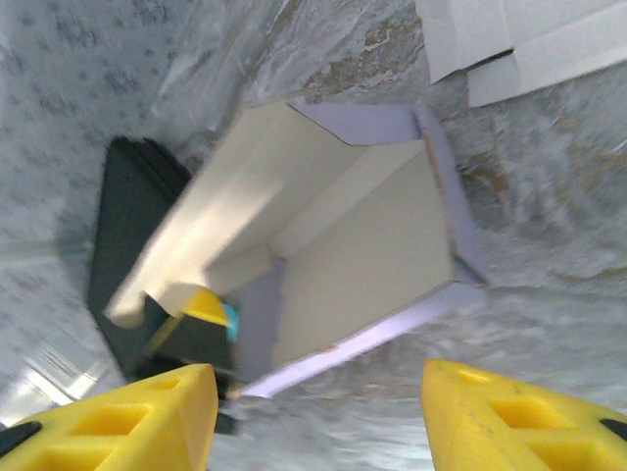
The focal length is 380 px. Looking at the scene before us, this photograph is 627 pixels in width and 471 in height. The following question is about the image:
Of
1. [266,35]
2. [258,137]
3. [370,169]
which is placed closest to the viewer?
[258,137]

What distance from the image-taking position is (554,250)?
22.6 centimetres

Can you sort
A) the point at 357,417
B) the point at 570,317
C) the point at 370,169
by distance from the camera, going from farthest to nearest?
the point at 357,417
the point at 370,169
the point at 570,317

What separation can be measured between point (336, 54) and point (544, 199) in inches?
7.77

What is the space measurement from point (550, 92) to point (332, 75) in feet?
0.55

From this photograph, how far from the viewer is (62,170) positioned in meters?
0.61

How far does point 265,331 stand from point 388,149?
17.3 centimetres

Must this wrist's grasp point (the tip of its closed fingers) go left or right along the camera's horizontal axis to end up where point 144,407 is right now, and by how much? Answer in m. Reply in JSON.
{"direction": "left", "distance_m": 0.033}

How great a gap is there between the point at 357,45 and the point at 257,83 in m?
0.12

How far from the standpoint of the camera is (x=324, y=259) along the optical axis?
0.31 m

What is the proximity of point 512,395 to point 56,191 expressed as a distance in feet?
2.49

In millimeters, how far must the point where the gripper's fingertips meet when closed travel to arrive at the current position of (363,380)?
258

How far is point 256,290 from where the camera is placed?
0.33 m

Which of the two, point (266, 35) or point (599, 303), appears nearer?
point (599, 303)

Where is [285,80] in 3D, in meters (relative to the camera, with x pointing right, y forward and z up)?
(-0.028, 0.358, 0.145)

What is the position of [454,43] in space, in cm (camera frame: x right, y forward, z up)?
(8.9, 24.3, 12.3)

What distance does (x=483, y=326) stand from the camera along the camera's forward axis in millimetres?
258

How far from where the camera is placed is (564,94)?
215 millimetres

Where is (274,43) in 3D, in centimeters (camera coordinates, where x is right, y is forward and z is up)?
(-3.8, 36.3, 18.3)

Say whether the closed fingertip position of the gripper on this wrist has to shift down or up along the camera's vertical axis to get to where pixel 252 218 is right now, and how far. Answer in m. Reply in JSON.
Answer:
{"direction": "up", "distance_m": 0.048}

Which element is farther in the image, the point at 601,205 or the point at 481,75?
the point at 481,75

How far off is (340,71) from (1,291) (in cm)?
73.8

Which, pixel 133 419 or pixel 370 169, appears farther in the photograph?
pixel 370 169

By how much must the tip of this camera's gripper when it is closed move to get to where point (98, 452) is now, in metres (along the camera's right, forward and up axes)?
(-0.035, -0.035, 0.002)

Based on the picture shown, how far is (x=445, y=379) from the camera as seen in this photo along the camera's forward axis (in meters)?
0.08

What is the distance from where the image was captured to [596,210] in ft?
0.69

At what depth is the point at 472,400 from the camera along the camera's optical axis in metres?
0.07
